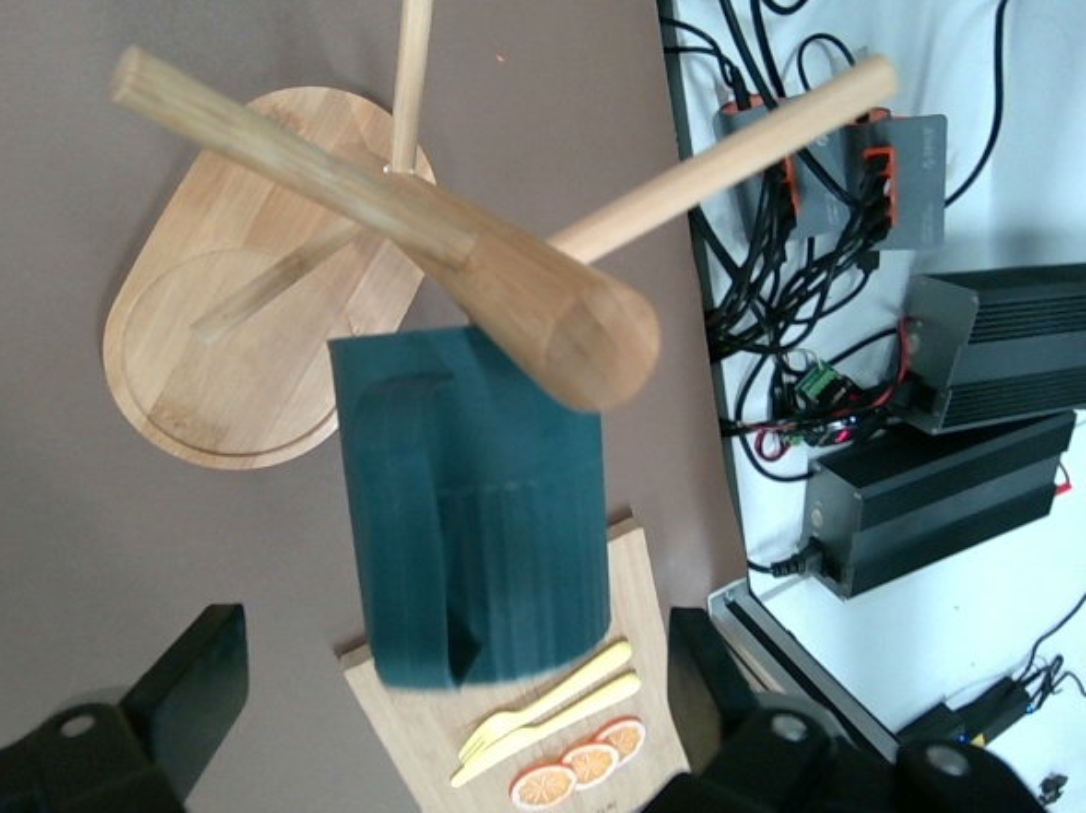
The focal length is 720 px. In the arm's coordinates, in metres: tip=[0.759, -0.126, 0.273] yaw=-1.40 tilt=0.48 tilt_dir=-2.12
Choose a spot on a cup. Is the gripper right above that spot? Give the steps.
Cup: pixel (474, 509)
Going straight down, the gripper lands at: (439, 611)
Gap right in the picture ≈ 0.011 m
Gap up in the picture ≈ 0.025 m
Picture right, in the arm's axes = (cos(yaw), sin(yaw)) = (cos(-1.40), sin(-1.40)) = (0.170, -0.985)
Picture up, in the arm's axes = (-sin(yaw), cos(yaw)) = (0.985, 0.170)
Move = gap right * picture right + gap up * picture up = 0.011 * (0.170, -0.985) + 0.025 * (0.985, 0.170) = (0.026, -0.007) m
Target = tip + move = (0.759, -0.126) + (0.026, -0.007) = (0.785, -0.133) m
Length of the move = sqrt(0.026^2 + (-0.007)^2) = 0.027 m
Lined up (within 0.02 m)? 0.027 >= 0.02, so no
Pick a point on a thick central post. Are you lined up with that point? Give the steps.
Thick central post: pixel (533, 288)
Going straight down, the gripper lands at: (439, 611)
Gap right in the picture ≈ 0.019 m
Gap up in the picture ≈ 0.084 m
Picture right, in the arm's axes = (cos(yaw), sin(yaw)) = (cos(-1.40), sin(-1.40)) = (0.170, -0.985)
Picture up, in the arm's axes = (-sin(yaw), cos(yaw)) = (0.985, 0.170)
Move = gap right * picture right + gap up * picture up = 0.019 * (0.170, -0.985) + 0.084 * (0.985, 0.170) = (0.086, -0.004) m
Target = tip + move = (0.759, -0.126) + (0.086, -0.004) = (0.845, -0.130) m
Length of the move = sqrt(0.086^2 + (-0.004)^2) = 0.086 m
Lined up (within 0.02 m)? 0.086 >= 0.02, so no
